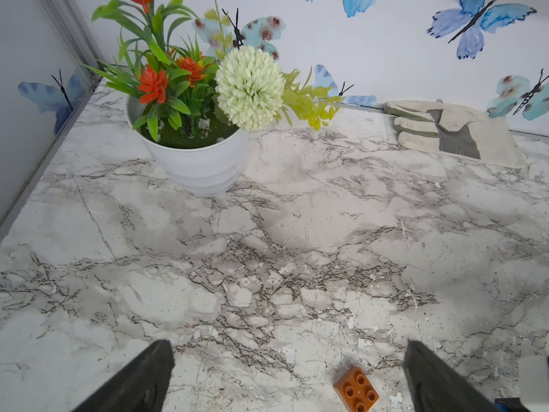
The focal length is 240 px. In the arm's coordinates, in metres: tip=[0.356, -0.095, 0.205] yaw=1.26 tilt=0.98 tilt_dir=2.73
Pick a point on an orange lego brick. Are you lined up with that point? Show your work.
Orange lego brick: at (355, 390)
Going straight down, the gripper lands at: (259, 353)
Gap right in the picture ≈ 0.098 m
Gap up in the picture ≈ -0.031 m
Picture right, in the arm's axes = (cos(yaw), sin(yaw)) = (cos(1.26), sin(1.26)) = (0.306, 0.952)
Picture up, in the arm's axes = (-sin(yaw), cos(yaw)) = (-0.952, 0.306)
Move = gap right · picture right + gap up · picture up = 0.098 · (0.306, 0.952) + (-0.031) · (-0.952, 0.306) = (0.059, 0.084) m
Goal = tip + move = (0.356, -0.095) + (0.059, 0.084) = (0.415, -0.011) m
Distance to move = √(0.059² + 0.084²) = 0.103 m
Lined up (within 0.02 m)? 0.103 ≥ 0.02, so no
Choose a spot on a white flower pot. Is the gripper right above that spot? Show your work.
White flower pot: at (204, 169)
Going straight down, the gripper lands at: (259, 353)
Gap right in the picture ≈ -0.071 m
Gap up in the picture ≈ 0.164 m
Picture right, in the arm's axes = (cos(yaw), sin(yaw)) = (cos(1.26), sin(1.26)) = (0.306, 0.952)
Picture up, in the arm's axes = (-sin(yaw), cos(yaw)) = (-0.952, 0.306)
Move = gap right · picture right + gap up · picture up = -0.071 · (0.306, 0.952) + 0.164 · (-0.952, 0.306) = (-0.178, -0.017) m
Goal = tip + move = (0.356, -0.095) + (-0.178, -0.017) = (0.178, -0.112) m
Distance to move = √((-0.178)² + (-0.017)²) = 0.179 m
Lined up (within 0.02 m)? 0.179 ≥ 0.02, so no
